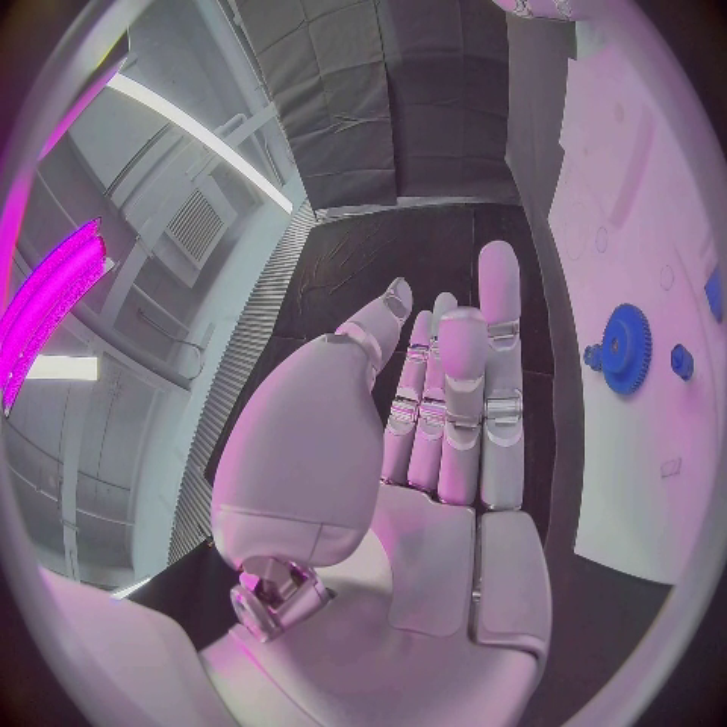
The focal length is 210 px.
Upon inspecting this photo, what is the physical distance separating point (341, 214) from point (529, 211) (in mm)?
1267

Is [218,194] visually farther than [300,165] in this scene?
Yes

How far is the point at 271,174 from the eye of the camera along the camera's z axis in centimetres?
203.2

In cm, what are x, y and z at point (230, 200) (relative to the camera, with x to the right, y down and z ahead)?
(-151.1, -145.6, 170.4)

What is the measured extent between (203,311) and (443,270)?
6.264 feet

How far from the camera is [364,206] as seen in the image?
3.993ft

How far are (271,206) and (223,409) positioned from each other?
5.815 feet

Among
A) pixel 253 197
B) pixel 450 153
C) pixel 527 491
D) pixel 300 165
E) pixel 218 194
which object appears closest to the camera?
pixel 527 491

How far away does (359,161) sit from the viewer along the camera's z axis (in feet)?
3.111

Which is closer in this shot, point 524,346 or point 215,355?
point 524,346

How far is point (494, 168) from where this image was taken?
733mm

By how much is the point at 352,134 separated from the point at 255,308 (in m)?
1.072

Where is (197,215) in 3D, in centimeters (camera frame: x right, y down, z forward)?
(-154.3, -108.7, 130.2)

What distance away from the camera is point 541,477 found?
1.639 ft

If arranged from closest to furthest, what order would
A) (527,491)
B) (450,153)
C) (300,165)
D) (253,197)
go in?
(527,491)
(450,153)
(300,165)
(253,197)

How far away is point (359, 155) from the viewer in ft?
3.028

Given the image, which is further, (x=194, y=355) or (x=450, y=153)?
(x=194, y=355)

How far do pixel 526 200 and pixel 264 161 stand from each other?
2.931 meters

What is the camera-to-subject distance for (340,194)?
3.786 ft

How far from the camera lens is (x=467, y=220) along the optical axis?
0.868 metres

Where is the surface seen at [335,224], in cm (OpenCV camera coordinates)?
(-22.4, -77.0, 127.8)

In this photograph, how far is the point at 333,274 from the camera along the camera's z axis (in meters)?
1.096

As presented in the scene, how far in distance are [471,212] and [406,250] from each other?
0.390 m
